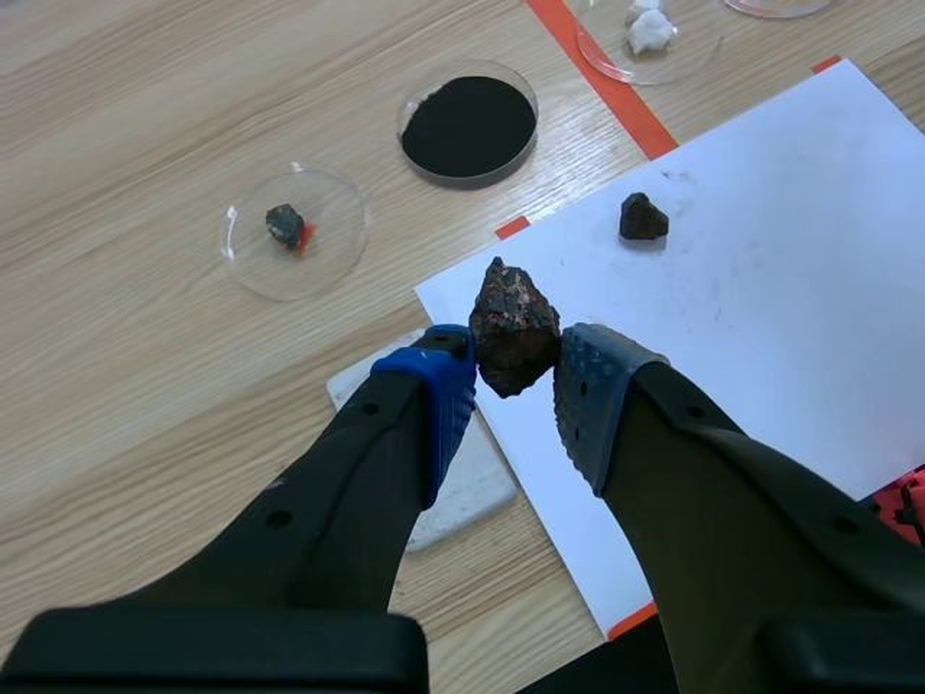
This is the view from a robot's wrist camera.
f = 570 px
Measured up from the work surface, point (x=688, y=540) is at 19.0 centimetres.
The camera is 29.3 centimetres above the work surface.
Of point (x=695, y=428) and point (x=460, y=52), point (x=460, y=52) is lower.
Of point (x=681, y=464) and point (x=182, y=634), point (x=681, y=464) is lower.
